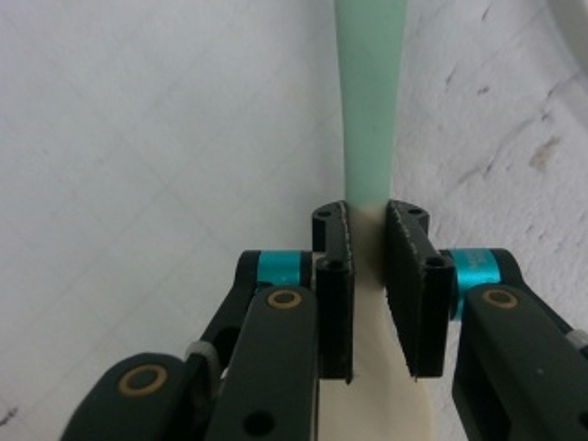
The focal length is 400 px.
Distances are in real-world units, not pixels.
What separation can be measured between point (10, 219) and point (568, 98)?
175mm

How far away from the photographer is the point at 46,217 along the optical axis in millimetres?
135

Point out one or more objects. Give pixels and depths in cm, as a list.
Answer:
- spatula (368, 120): 9.2 cm

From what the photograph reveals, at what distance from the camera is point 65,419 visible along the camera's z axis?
143mm

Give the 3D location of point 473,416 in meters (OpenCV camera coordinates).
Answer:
(0.031, 0.034, 0.067)

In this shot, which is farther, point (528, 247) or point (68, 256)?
point (68, 256)

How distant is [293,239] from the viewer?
12.3 cm

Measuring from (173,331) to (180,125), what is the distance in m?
0.065

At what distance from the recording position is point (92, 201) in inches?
5.17

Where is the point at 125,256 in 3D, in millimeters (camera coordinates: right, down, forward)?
(-53, 11, 132)

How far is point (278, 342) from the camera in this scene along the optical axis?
0.060 metres

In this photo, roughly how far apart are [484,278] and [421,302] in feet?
0.045

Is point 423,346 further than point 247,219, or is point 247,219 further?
point 247,219

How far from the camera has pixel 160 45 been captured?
0.401ft

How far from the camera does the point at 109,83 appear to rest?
0.414 feet

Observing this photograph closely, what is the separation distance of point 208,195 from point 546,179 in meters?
0.100

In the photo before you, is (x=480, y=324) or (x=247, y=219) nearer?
(x=480, y=324)

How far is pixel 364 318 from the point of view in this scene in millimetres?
103
